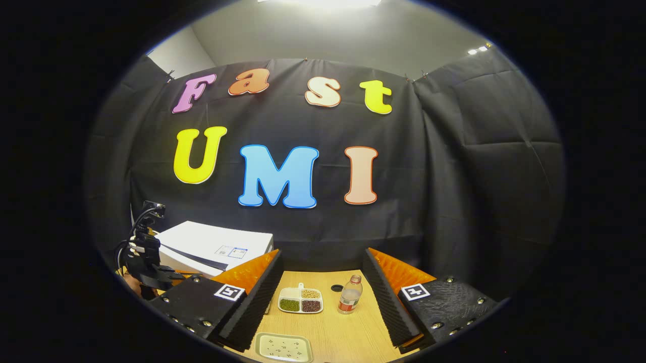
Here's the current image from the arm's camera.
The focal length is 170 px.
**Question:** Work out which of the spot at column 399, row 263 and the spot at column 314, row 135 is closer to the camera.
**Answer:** spot at column 399, row 263

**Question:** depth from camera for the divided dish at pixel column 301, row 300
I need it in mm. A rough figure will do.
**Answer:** 432

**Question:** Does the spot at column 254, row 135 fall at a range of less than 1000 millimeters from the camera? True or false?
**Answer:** true

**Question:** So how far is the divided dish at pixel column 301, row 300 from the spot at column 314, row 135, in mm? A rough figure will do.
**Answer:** 747

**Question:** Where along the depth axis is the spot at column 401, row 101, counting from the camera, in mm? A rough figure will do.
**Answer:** 721

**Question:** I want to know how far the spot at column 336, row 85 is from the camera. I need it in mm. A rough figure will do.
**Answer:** 675

